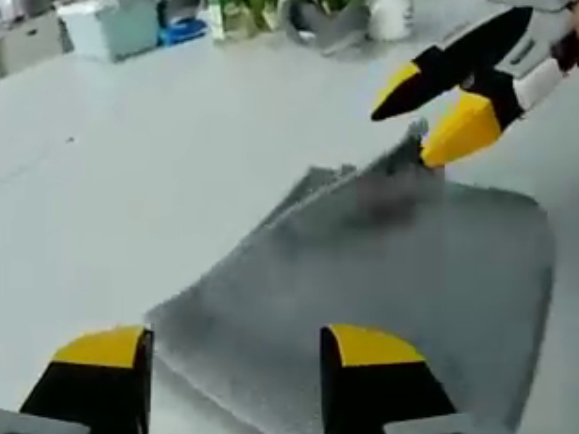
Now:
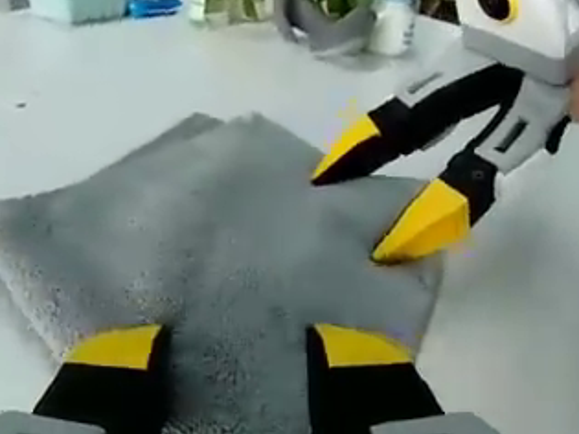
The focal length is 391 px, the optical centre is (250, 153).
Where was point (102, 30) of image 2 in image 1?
[140, 61]
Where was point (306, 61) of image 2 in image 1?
[316, 60]
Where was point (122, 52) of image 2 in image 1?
[153, 81]
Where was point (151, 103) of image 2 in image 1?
[171, 122]
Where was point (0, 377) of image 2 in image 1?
[55, 305]
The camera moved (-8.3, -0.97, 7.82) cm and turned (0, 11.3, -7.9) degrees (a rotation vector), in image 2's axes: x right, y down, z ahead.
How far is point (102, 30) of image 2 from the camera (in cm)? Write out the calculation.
In image 1: (140, 61)
Lens distortion: too large to triangulate
Estimated depth ≈ 59.6 cm
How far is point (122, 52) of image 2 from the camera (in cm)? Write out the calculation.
In image 1: (153, 81)
Lens distortion: too large to triangulate
Estimated depth ≈ 48.9 cm
